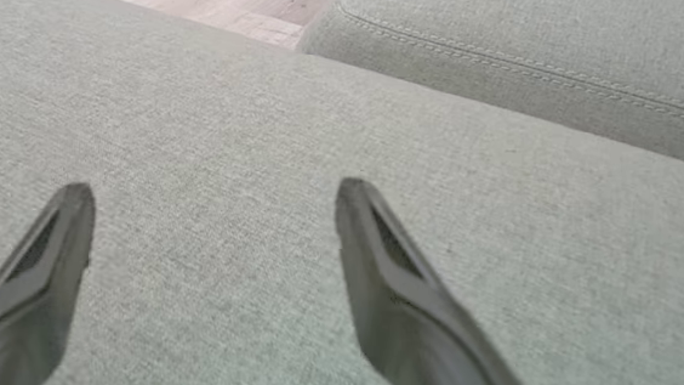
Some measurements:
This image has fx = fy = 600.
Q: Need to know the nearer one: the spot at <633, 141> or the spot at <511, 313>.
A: The spot at <511, 313> is closer to the camera.
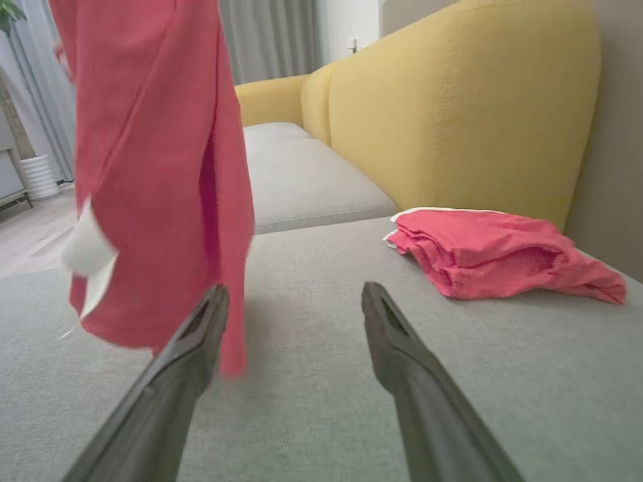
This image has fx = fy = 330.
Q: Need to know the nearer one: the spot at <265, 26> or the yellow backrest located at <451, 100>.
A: The yellow backrest located at <451, 100> is closer to the camera.
